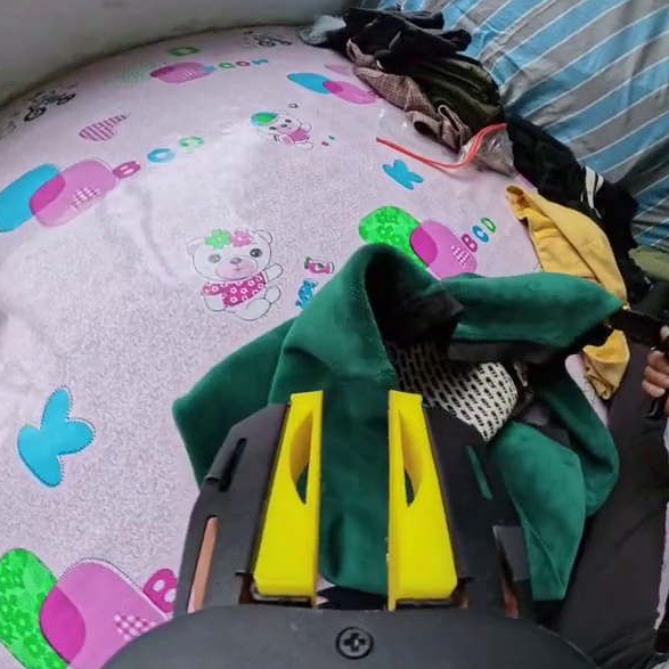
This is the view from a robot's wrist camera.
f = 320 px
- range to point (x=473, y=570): 5.4 centimetres
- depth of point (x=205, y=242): 37.3 centimetres
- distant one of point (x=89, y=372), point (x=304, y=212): Point (x=304, y=212)
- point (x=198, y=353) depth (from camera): 31.3 centimetres
